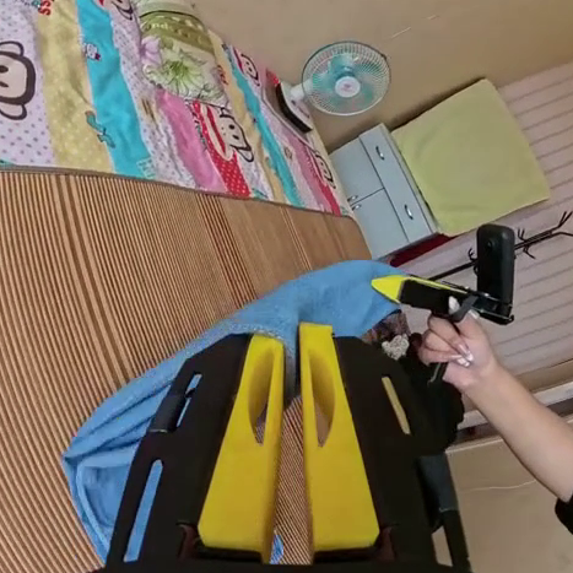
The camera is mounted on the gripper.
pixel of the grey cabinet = (x=373, y=184)
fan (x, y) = (x=345, y=77)
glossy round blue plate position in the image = Glossy round blue plate not found
